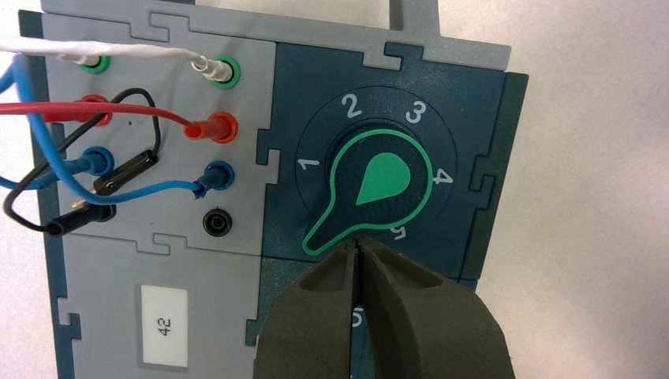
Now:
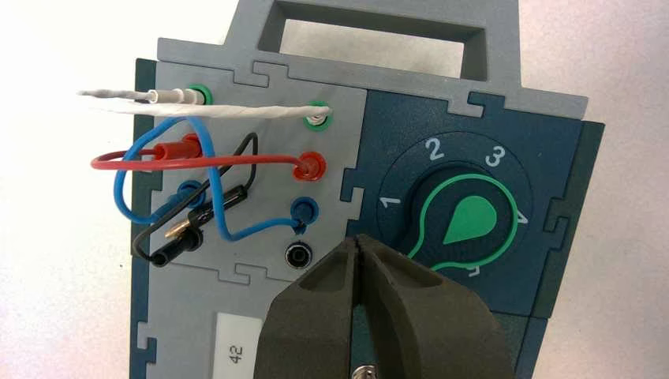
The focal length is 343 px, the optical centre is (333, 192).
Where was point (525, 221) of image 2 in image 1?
[449, 180]
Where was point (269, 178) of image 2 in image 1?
[178, 141]
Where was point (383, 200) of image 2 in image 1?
[300, 162]
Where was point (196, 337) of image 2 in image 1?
[121, 311]
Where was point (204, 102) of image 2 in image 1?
[100, 61]
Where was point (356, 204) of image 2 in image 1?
[273, 167]
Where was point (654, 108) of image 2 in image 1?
[600, 66]
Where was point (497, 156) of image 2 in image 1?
[418, 112]
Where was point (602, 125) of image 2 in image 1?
[526, 76]
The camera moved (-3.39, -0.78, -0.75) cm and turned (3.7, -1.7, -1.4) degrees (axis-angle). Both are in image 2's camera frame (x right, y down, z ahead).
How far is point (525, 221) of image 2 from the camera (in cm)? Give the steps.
In image 1: (449, 180)
Lens distortion: small
Without the rotation = (449, 180) rotated by (-3.7, 1.7, 1.4) degrees = (460, 205)
Parallax in x = 460 − 525 = -65 px
Pixels from centre = 460 − 333 = 127 px
Depth = (focal length × move right − pixels from centre × move ahead) / parallax = (343 × (-3.39) − 127 × (-0.75)) / (-65) = (-1162.77 − (-95.25)) / (-65) = -1067.52 / (-65) = 16.4 cm
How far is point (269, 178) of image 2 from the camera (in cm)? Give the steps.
In image 1: (178, 141)
Lens distortion: small
Without the rotation = (178, 141) rotated by (-3.7, 1.7, 1.4) degrees = (192, 160)
Parallax in x = 192 − 269 = -77 px
Pixels from centre = 192 − 333 = -141 px
Depth = (focal length × move right − pixels from centre × move ahead) / parallax = (343 × (-3.39) − (-141) × (-0.75)) / (-77) = (-1162.77 − 105.75) / (-77) = -1268.52 / (-77) = 16.5 cm
